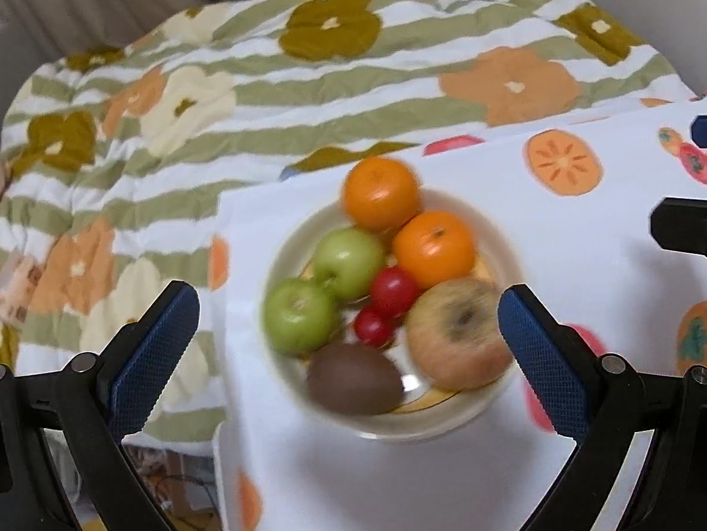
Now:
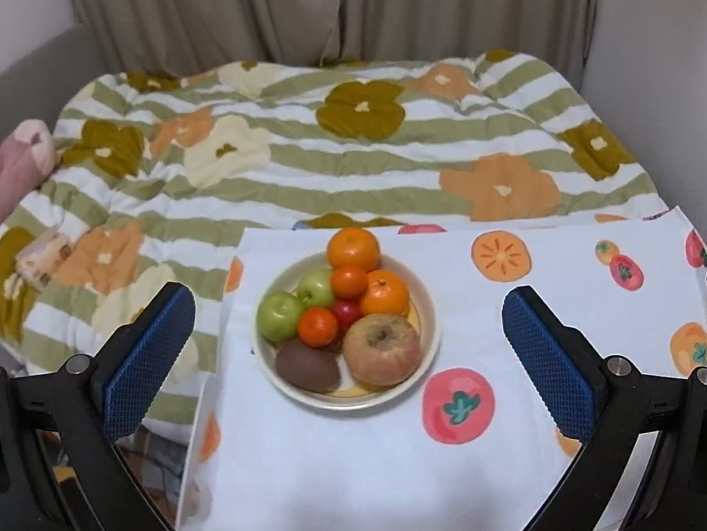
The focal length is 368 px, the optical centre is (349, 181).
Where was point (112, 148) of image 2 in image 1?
[61, 141]
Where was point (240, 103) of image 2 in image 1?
[192, 53]
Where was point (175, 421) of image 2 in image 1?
[202, 438]
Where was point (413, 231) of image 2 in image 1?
[443, 148]
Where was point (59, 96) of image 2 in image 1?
[0, 104]
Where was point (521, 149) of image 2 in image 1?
[521, 40]
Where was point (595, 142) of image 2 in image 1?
[597, 26]
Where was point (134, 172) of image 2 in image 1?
[90, 160]
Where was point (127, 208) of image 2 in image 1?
[90, 204]
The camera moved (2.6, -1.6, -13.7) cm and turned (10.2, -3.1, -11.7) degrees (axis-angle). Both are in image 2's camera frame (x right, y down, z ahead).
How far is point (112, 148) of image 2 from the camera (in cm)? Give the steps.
In image 1: (61, 141)
Lens distortion: too large to triangulate
Depth ~ 93.7 cm
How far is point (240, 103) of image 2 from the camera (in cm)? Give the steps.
In image 1: (192, 53)
Lens distortion: too large to triangulate
Depth ~ 110.7 cm
